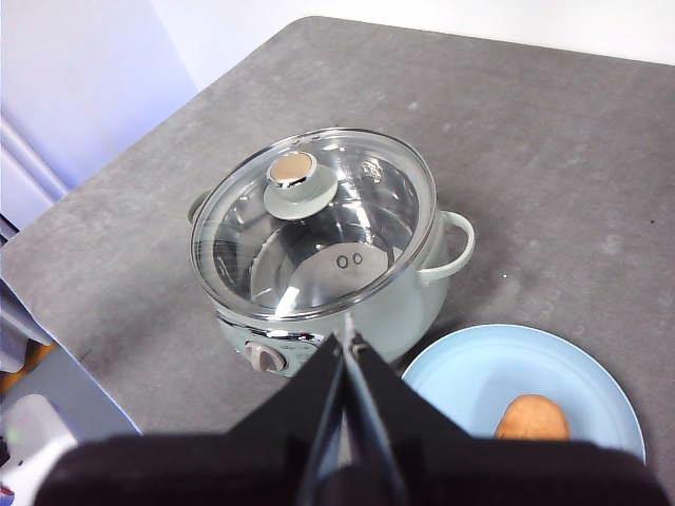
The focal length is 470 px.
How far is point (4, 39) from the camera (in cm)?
117.7
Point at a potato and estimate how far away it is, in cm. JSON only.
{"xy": [533, 419], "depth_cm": 36.3}
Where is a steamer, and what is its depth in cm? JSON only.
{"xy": [317, 237], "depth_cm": 55.6}
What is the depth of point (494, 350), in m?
0.451
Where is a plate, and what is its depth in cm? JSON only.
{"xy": [464, 381], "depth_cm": 44.6}
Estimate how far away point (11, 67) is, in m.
1.213
